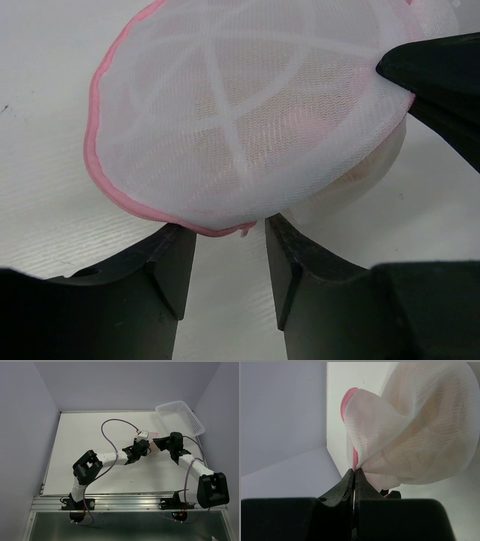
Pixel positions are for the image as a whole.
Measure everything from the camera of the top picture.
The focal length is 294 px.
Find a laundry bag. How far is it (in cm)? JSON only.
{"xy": [248, 126], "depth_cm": 10.9}
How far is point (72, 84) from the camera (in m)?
0.23
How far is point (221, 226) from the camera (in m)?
0.12
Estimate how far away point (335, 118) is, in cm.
10.2
